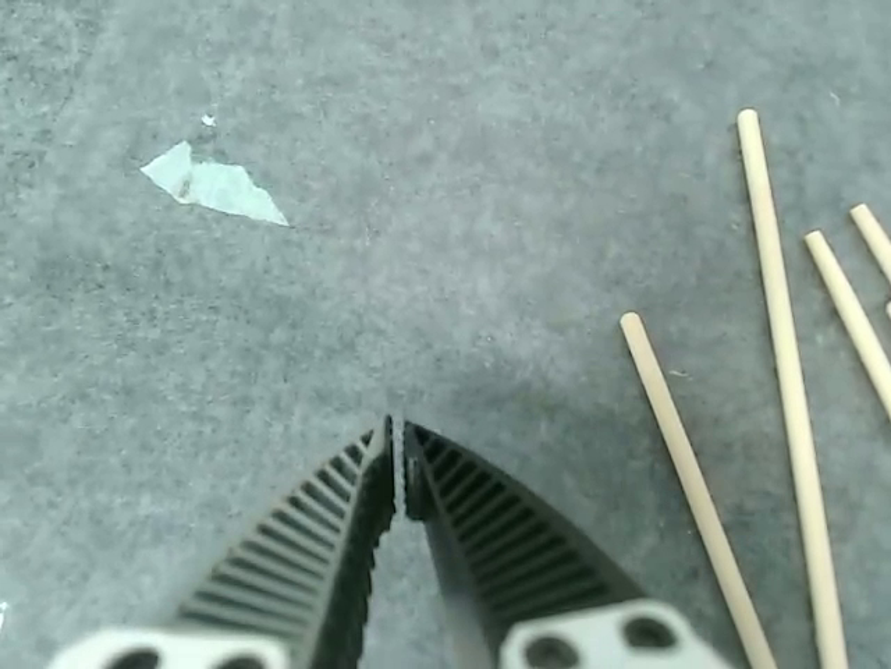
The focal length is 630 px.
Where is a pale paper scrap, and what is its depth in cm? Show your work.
Location: (212, 183)
Edge pixels: (153, 158), (285, 218)
Apparent size = √((285 − 153)² + (218 − 158)²) = 145 px
Physical size ≈ 3.7 cm
Distance = focal length × physical size ÷ apparent size = 630 × 3.7 ÷ 145 = 16.1 cm
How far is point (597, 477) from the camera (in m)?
0.156
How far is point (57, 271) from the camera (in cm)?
15.9
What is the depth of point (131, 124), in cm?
16.5
